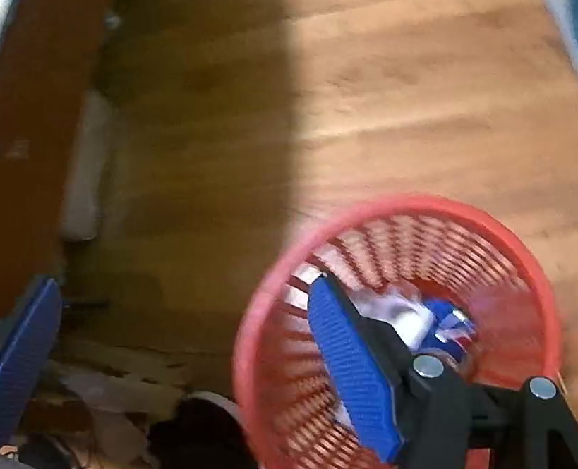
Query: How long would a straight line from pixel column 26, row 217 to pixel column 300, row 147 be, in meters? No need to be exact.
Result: 0.44 m
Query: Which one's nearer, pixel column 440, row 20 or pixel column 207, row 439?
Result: pixel column 207, row 439
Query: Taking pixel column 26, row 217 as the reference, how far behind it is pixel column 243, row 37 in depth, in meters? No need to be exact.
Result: 0.43 m
